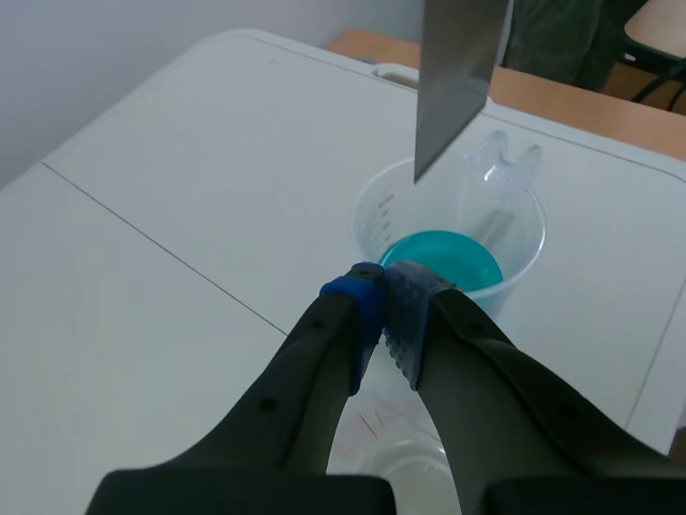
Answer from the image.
The distance from the camera to point (x=555, y=157) is 34.3 centimeters.
The Euclidean distance from point (x=593, y=105) to point (x=642, y=397) measures 57.0 centimeters.
The range from the camera to point (x=100, y=459) is 26.6 centimeters.
The range from the camera to point (x=229, y=215) is 36.1 centimeters.
The straight-line distance between point (x=671, y=244) and point (x=100, y=459) is 40.5 centimeters.
